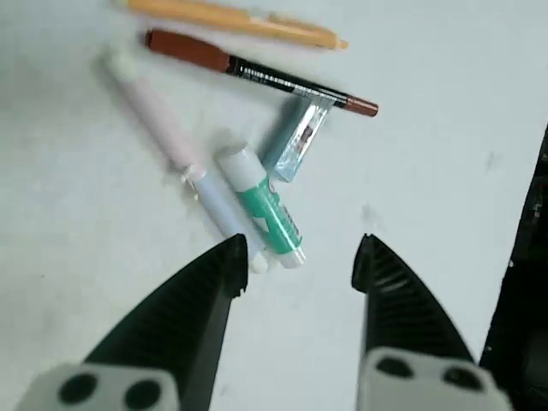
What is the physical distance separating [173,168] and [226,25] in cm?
8.6

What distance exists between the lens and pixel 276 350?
266 mm

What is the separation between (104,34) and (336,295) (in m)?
0.23

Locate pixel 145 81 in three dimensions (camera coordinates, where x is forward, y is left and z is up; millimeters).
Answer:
(210, 74, 67)

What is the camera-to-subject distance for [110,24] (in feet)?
0.66

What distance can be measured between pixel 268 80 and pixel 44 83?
11.3 cm

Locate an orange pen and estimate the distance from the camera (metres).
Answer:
[232, 19], 0.217 metres

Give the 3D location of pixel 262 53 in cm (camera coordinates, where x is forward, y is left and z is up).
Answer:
(24.9, 1.3, 9.8)

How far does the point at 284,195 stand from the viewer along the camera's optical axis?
0.861ft

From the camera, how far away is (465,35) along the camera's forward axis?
37.3 cm

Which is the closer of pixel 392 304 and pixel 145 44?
pixel 392 304

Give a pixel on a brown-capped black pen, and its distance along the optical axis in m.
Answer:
(258,72), 0.218 m

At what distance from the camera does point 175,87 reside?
0.22 m

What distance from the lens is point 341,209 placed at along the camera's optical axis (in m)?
0.30

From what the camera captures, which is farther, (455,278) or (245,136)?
(455,278)

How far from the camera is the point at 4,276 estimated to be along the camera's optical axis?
0.589 ft

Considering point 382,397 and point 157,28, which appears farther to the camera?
point 157,28

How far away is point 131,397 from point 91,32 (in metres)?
0.19

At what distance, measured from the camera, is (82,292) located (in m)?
0.20
